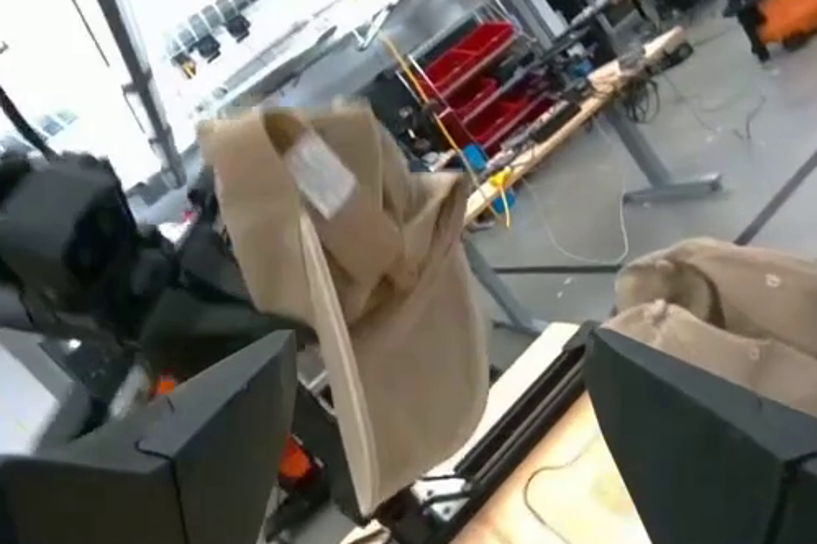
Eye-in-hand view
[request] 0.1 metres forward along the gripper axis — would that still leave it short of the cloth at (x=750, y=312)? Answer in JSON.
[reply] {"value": true}
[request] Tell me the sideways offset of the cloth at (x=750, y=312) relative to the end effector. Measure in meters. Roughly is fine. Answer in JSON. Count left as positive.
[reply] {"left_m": -0.24}
